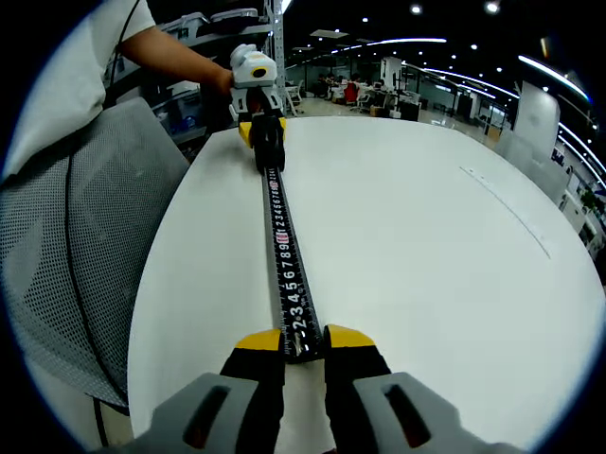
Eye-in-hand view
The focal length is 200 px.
Operator: Where along the depth axis is point <222, 389>, counting from the camera?
Robot: 2.0 inches or so.
Operator: Seen from the camera, which is farther off, point <332, 134> or point <397, 349>?
Robot: It's point <332, 134>.
Operator: Say whether point <449, 200> is located less than 20 inches from the camera that shot this. Write 1 for yes and 0 for no.
Robot: 1
